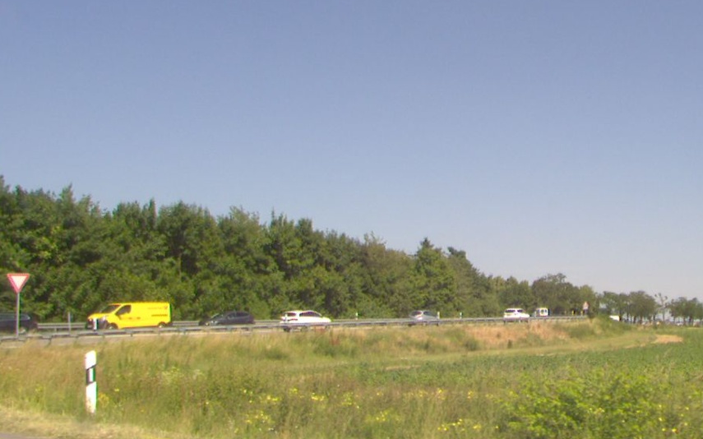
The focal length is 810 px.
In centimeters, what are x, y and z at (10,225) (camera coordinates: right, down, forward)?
(-2305, 67, 6068)

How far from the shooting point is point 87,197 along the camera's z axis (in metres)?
67.2

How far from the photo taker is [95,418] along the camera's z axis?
12.0 meters

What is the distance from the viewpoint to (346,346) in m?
53.6

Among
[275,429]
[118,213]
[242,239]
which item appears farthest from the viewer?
[242,239]

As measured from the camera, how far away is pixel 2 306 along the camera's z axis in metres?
55.8

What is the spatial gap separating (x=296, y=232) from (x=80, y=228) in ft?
68.7

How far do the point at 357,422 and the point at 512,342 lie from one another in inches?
2453

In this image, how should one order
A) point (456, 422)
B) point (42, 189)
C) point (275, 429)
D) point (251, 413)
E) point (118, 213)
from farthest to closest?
point (118, 213), point (42, 189), point (251, 413), point (275, 429), point (456, 422)

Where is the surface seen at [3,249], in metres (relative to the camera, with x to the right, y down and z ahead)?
(-22.41, 2.11, 57.70)

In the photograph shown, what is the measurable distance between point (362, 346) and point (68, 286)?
20801 mm

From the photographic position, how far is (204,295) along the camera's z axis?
6730 centimetres

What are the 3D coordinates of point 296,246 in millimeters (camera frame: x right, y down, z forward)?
(-4870, 2448, 76861)

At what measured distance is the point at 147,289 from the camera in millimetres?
64008

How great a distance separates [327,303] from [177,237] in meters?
14.8

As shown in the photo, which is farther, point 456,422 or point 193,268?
point 193,268

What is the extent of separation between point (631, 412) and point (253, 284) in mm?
63918

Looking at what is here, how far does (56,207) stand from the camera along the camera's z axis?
201 ft

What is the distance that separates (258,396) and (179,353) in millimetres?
26811

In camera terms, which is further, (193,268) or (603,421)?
(193,268)

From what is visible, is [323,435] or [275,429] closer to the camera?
[323,435]

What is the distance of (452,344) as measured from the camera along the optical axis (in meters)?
65.3

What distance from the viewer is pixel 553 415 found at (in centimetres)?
964
